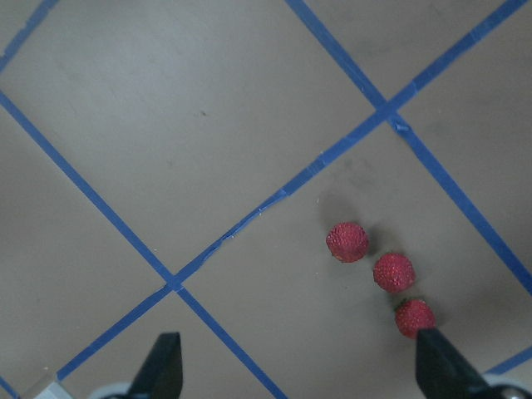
[INFO] the strawberry at (347,243) width estimate: 3 centimeters.
